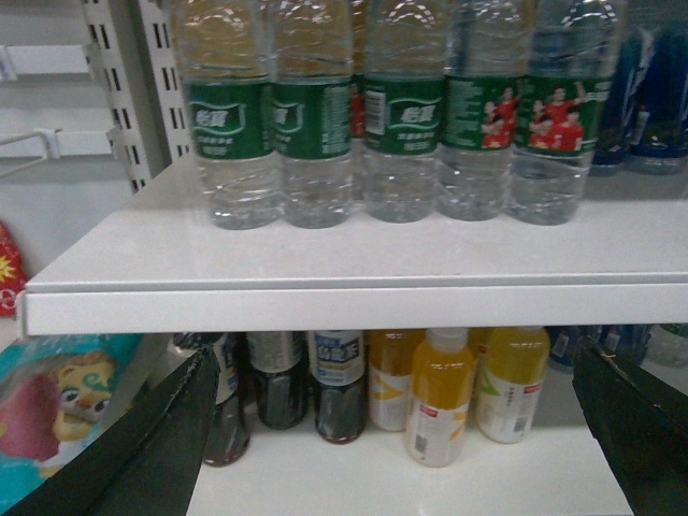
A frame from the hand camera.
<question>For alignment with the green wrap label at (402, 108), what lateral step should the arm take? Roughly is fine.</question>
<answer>0.03 m right</answer>
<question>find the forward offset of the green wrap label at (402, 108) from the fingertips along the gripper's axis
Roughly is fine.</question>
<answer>0.26 m</answer>
